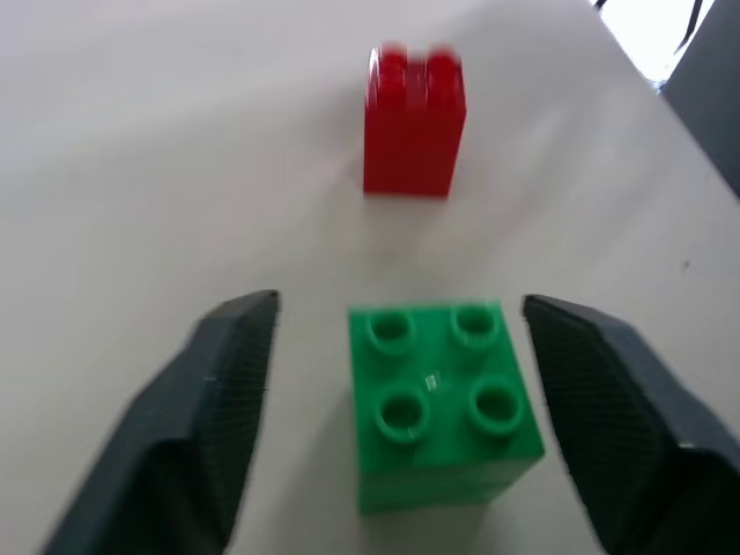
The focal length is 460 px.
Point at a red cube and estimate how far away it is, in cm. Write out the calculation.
Location: (414, 101)
Edge pixels: (411, 194), (417, 58)
Apparent span = √((417 − 411)² + (194 − 58)²) = 136 px
Actual span ≈ 4.6 cm
Distance = focal length × actual span ÷ apparent span = 460 × 4.6 ÷ 136 = 15.6 cm
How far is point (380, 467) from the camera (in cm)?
7.7
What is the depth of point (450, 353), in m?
0.088
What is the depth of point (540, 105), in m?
0.194
